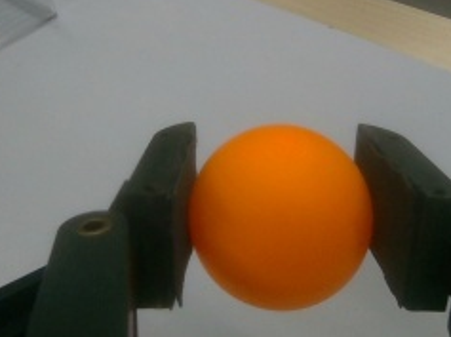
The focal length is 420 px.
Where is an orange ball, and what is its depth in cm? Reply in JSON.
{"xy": [280, 200], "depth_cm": 7.3}
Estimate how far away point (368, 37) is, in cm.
33.8
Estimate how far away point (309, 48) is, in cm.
29.5
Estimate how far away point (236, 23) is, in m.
0.318
